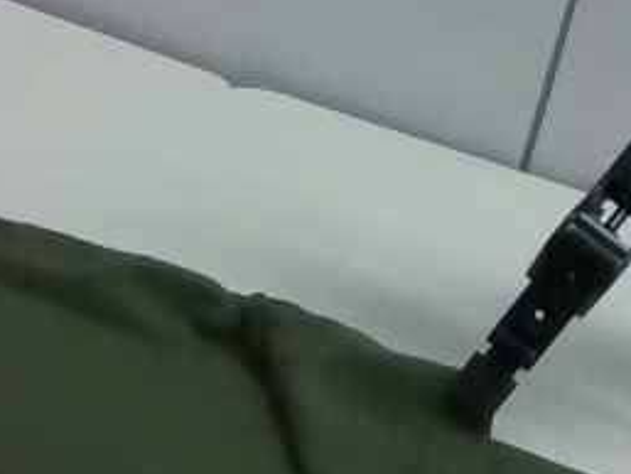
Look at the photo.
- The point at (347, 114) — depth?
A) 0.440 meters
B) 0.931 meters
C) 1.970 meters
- B
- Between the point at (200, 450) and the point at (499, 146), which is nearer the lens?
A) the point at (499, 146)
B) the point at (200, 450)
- B
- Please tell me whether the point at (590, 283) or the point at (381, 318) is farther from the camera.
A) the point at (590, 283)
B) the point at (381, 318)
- B
